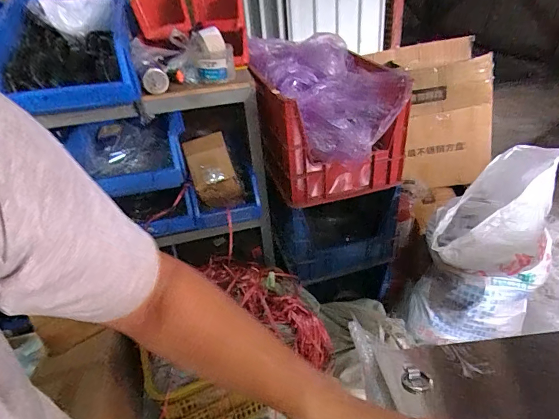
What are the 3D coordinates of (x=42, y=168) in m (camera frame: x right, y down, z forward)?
(-0.146, -0.025, 0.254)

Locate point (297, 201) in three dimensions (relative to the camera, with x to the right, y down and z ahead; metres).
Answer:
(0.056, -0.024, 1.149)

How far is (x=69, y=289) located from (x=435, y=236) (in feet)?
3.186

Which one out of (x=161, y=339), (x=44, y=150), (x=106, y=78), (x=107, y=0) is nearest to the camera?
(x=44, y=150)

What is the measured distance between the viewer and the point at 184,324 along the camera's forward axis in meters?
0.382

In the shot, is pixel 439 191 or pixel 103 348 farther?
pixel 439 191

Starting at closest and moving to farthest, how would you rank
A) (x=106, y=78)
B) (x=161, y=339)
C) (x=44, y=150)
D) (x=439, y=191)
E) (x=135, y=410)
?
1. (x=44, y=150)
2. (x=161, y=339)
3. (x=106, y=78)
4. (x=135, y=410)
5. (x=439, y=191)

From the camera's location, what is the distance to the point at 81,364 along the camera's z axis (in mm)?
1080

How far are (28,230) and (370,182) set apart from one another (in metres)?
1.036

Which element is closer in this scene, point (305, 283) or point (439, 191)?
point (305, 283)

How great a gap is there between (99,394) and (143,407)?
221 millimetres

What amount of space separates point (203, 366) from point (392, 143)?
2.885 feet

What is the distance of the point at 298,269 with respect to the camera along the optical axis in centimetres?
137.0

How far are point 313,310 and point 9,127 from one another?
43.76 inches

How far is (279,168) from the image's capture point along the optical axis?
1192mm

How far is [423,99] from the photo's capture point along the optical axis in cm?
148.2

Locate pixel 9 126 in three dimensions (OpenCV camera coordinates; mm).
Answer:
(-155, -48, 238)

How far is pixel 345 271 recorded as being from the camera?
4.437ft

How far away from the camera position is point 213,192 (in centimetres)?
115.9

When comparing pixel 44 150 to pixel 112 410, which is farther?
pixel 112 410

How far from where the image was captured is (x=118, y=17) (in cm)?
109.3

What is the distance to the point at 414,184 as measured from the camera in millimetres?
1356

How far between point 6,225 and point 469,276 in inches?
49.04
